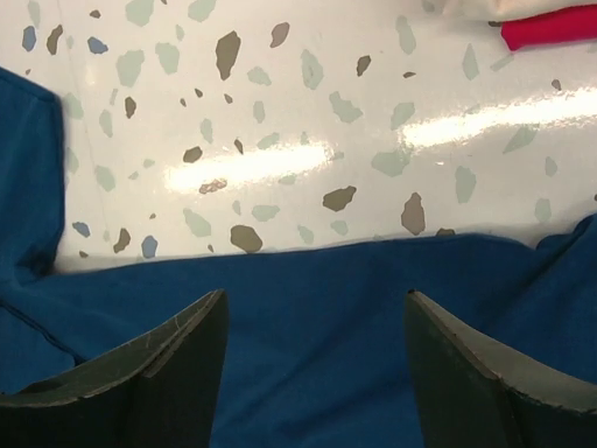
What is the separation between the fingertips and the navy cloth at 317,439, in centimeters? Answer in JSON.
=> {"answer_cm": 15.0}
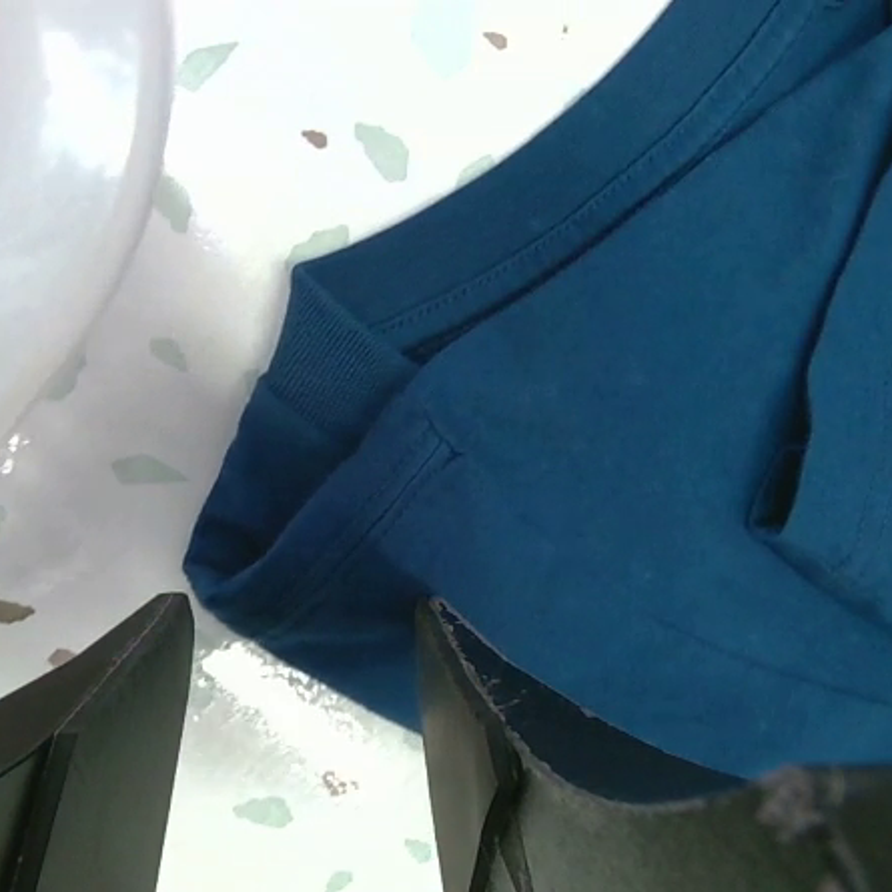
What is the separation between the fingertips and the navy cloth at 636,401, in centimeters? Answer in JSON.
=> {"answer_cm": 8.7}
